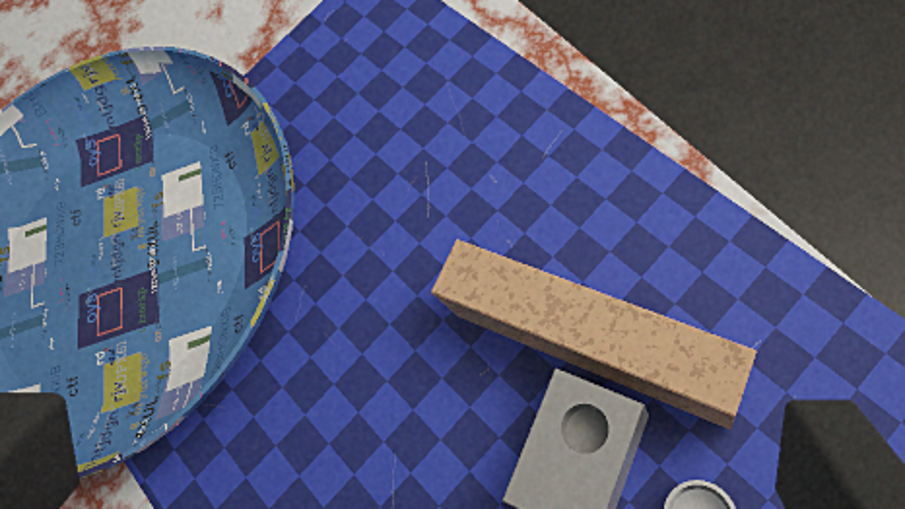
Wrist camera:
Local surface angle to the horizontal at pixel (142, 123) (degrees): 22
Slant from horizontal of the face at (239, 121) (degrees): 30
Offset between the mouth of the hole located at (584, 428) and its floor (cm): 1.4
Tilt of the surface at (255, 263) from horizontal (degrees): 24
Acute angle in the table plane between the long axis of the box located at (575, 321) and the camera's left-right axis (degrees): 26
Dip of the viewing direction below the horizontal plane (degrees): 64
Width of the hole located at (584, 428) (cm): 2.1
